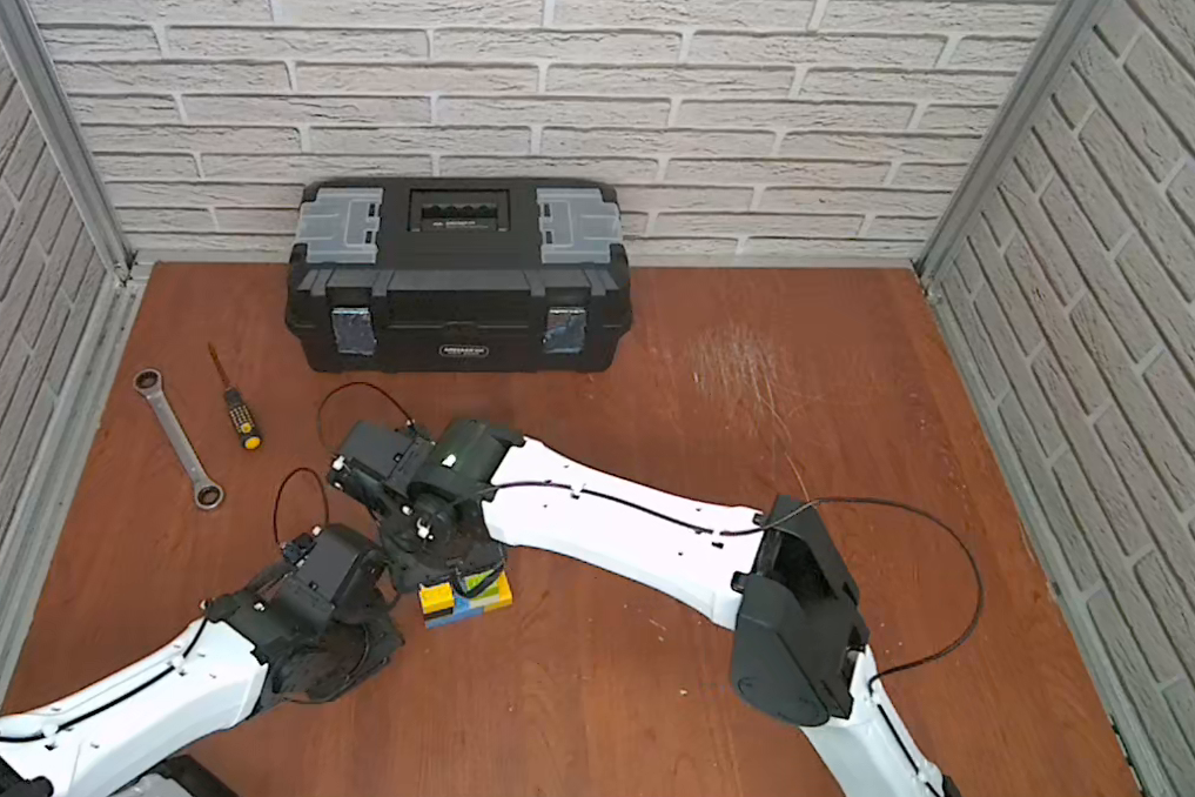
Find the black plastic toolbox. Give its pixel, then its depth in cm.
(387, 275), 97.0 cm
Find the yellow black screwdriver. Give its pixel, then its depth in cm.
(241, 419), 102.5 cm
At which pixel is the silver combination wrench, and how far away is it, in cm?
(206, 494), 98.6 cm
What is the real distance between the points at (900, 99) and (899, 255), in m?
0.272
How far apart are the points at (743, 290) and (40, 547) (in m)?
0.955
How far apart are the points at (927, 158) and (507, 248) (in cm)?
59.4
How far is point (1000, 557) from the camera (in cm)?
95.1
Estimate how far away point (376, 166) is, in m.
1.158
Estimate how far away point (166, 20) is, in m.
0.989
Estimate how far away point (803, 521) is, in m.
0.524
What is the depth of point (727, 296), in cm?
119.7
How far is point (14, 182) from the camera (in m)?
0.994
